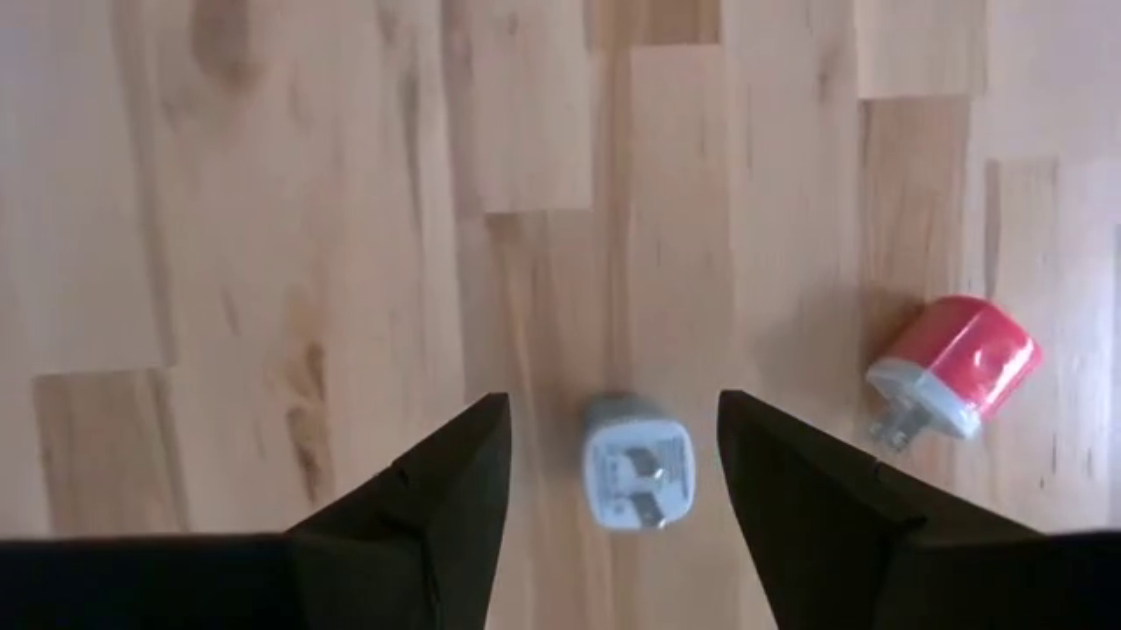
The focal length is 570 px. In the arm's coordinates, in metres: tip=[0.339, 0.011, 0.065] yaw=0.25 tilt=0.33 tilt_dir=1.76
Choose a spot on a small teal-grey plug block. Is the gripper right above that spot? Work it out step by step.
Small teal-grey plug block: pixel (638, 459)
Spot straight below the gripper: (603, 366)
Offset right in the image ≈ 0.007 m
Offset up in the image ≈ -0.020 m
Image right, in the arm's axes = (cos(yaw), sin(yaw)) = (cos(0.25), sin(0.25)) = (0.969, 0.247)
Image up, in the arm's axes = (-sin(yaw), cos(yaw)) = (-0.247, 0.969)
Move = offset right · image right + offset up · image up = 0.007 · (0.969, 0.247) + (-0.020) · (-0.247, 0.969) = (0.012, -0.018) m
New position = tip + move = (0.339, 0.011) + (0.012, -0.018) = (0.351, -0.007) m
Distance to move = √(0.012² + (-0.018)²) = 0.022 m
Lined up (within 0.02 m)? 0.022 ≥ 0.02, so no
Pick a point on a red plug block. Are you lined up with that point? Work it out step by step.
Red plug block: pixel (950, 364)
Spot straight below the gripper: (603, 366)
Offset right in the image ≈ 0.098 m
Offset up in the image ≈ 0.004 m
Image right, in the arm's axes = (cos(yaw), sin(yaw)) = (cos(0.25), sin(0.25)) = (0.969, 0.247)
Image up, in the arm's axes = (-sin(yaw), cos(yaw)) = (-0.247, 0.969)
Move = offset right · image right + offset up · image up = 0.098 · (0.969, 0.247) + 0.004 · (-0.247, 0.969) = (0.094, 0.028) m
New position = tip + move = (0.339, 0.011) + (0.094, 0.028) = (0.433, 0.039) m
Distance to move = √(0.094² + 0.028²) = 0.098 m
Lined up (within 0.02 m)? 0.098 ≥ 0.02, so no
